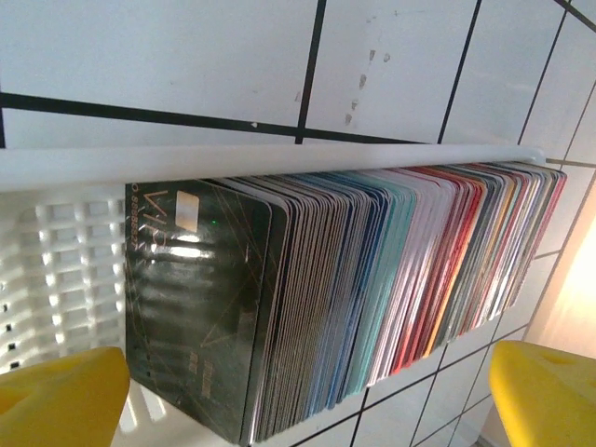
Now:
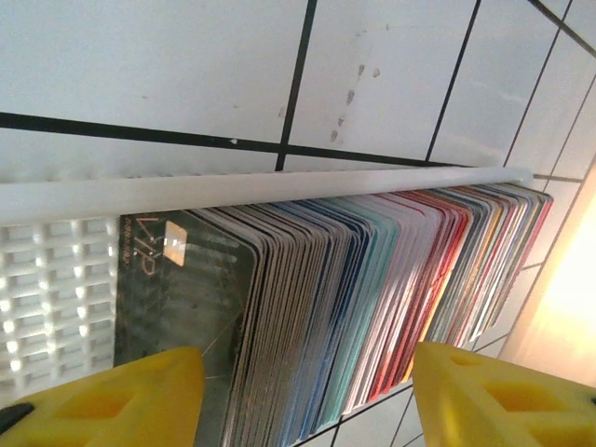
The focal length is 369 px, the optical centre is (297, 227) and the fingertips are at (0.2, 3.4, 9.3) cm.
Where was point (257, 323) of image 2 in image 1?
[285, 283]
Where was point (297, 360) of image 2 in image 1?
[323, 325]
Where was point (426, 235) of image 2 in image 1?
[441, 205]
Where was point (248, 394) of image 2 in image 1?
[278, 355]
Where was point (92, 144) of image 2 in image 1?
[125, 127]
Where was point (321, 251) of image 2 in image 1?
[343, 216]
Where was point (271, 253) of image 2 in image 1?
[297, 214]
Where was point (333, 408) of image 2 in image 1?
[358, 377]
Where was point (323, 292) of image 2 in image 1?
[346, 257]
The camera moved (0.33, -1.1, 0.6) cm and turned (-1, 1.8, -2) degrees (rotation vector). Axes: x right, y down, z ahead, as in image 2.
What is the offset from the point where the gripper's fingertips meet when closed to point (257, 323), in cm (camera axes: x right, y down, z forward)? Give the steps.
Same point in image 1: (285, 283)
Lens distortion: small
With the camera's turn undone = (285, 283) rotated by (1, -1.8, 2) degrees = (272, 276)
Parallax in y = 276 - 323 = -47 px
Pixels from centre = 276 - 227 = 49 px
Depth = (focal length × move down - pixels from centre × move ahead) / parallax = (369 × (-1.1) - 49 × 0.6) / (-47) = (-405.9 - 29.4) / (-47) = -435.3 / (-47) = 9.3 cm
Right of the camera = (x - centre x) × depth / focal length = (257 - 297) × 9.3 / 369 = -1.0 cm
Down from the camera = (y - centre y) × depth / focal length = (323 - 227) × 9.3 / 369 = 2.4 cm
From the fingertips = (right, down, depth) - fingertips = (-1.0, 2.4, 9.3) - (0.2, 3.4, 9.3) = (-1.2, -1.0, 0.0) cm
If I closed now, would that point be between the fingertips? yes
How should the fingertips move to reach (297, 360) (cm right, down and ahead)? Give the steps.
Same point in image 1: (323, 325)
Lens distortion: small
With the camera's turn undone = (323, 325) rotated by (1, -1.8, 2) degrees = (308, 319)
Parallax in y = 319 - 360 = -41 px
Pixels from centre = 319 - 227 = 92 px
Depth = (focal length × move down - pixels from centre × move ahead) / parallax = (369 × (-1.1) - 92 × 0.6) / (-41) = (-405.9 - 55.2) / (-41) = -461.1 / (-41) = 11.2 cm
Right of the camera = (x - centre x) × depth / focal length = (297 - 297) × 11.2 / 369 = 0.0 cm
Down from the camera = (y - centre y) × depth / focal length = (360 - 227) × 11.2 / 369 = 4.0 cm
From the fingertips = (right, down, depth) - fingertips = (0.0, 4.0, 11.2) - (0.2, 3.4, 9.3) = (-0.2, 0.6, 1.9) cm
If I closed now, would that point be between the fingertips? maybe
